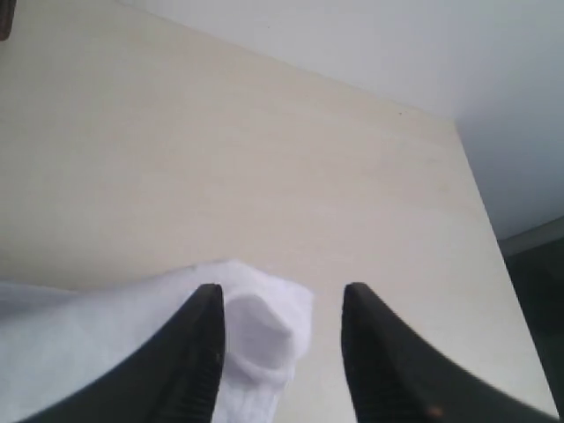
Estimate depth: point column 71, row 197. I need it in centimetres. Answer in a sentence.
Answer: Point column 71, row 197 appears at a camera distance of 27.6 centimetres.
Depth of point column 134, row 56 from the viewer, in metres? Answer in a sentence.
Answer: Relative to the camera, point column 134, row 56 sits at a depth of 0.354 metres.
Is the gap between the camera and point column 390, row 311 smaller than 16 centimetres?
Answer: yes
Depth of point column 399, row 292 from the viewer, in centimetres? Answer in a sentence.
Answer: The distance between the lens and point column 399, row 292 is 39.3 centimetres.
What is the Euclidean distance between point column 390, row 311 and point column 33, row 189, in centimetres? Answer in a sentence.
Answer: distance from point column 390, row 311 to point column 33, row 189 is roughly 24.4 centimetres
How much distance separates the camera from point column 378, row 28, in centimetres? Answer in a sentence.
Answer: The z-distance from the camera to point column 378, row 28 is 42.4 centimetres.
